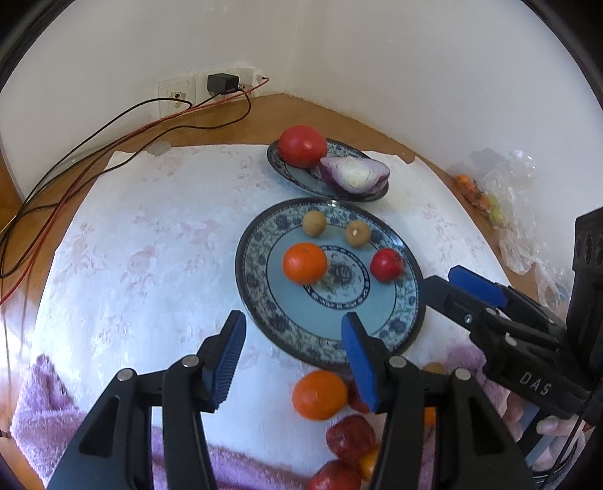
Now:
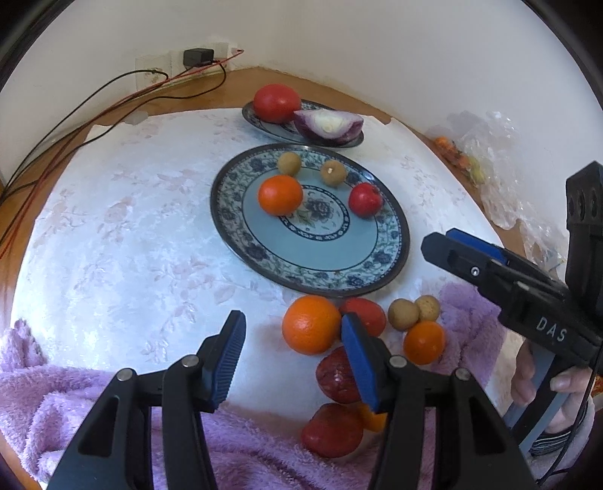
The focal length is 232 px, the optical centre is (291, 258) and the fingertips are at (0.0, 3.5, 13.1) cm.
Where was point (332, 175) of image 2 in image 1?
[356, 237]
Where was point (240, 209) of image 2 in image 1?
[264, 274]
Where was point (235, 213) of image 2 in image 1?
[260, 279]
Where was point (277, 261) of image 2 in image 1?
[299, 332]
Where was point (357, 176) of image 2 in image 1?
[380, 235]
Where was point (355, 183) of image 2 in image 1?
[378, 243]
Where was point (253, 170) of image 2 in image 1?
[278, 229]
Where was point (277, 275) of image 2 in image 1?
[298, 349]
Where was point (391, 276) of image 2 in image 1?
[404, 347]
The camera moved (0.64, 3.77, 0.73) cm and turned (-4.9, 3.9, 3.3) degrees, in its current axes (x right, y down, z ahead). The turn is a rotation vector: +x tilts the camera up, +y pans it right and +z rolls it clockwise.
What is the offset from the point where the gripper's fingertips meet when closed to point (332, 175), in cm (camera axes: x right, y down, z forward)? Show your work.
Match in image 1: (356, 237)
Lens distortion: too large to triangulate
Estimated depth ≈ 20.8 cm
Right of the camera ≈ 3.9 cm
Down from the camera ≈ -8.0 cm
From the fingertips = (right, down, depth) − fingertips = (3.9, -8.0, 20.8) − (0.0, 3.5, 13.1) = (3.9, -11.5, 7.7) cm
Would closing now pinch that exact spot? no
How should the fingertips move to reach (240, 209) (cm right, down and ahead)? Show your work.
Match in image 1: (264, 274)
Lens distortion: small
Corrected for the turn = (264, 274) rotated by (4.9, -3.9, -3.3) degrees = (248, 256)
Disparity in y = 256 − 209 = 47 px
Pixels from centre = 256 − 258 = -2 px
Depth = (focal length × move down − pixels from centre × move ahead) / disparity = (232 × 3.77 − (-2) × 0.73) / 47 = (874.64 − (-1.46)) / 47 = 876.1 / 47 = 18.6 cm
Right of the camera ≈ -4.2 cm
Down from the camera ≈ -4.1 cm
From the fingertips = (right, down, depth) − fingertips = (-4.2, -4.1, 18.6) − (0.0, 3.5, 13.1) = (-4.2, -7.6, 5.5) cm
Would closing now pinch that exact spot? no
